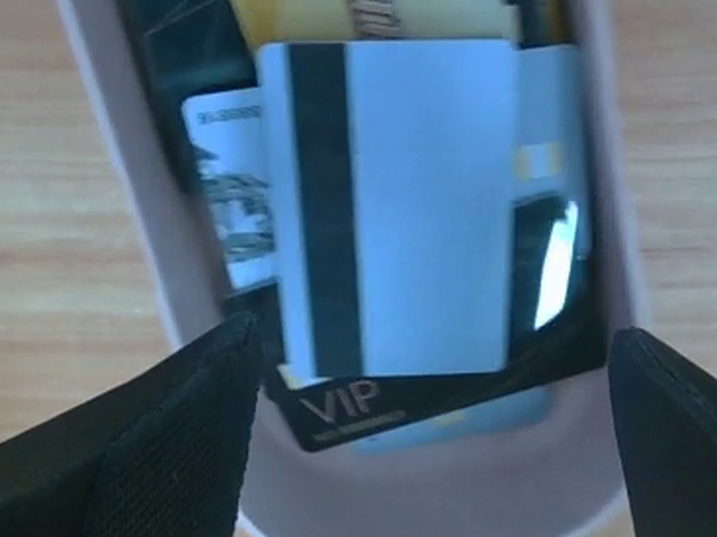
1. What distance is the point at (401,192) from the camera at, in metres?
~0.191 metres
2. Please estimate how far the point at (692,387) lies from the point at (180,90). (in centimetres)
~12.5 centimetres
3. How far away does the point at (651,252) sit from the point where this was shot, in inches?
~8.5 inches
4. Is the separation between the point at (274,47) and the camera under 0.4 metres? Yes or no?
yes
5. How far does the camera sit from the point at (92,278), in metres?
~0.229 metres
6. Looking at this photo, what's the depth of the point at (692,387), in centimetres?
~10.5 centimetres
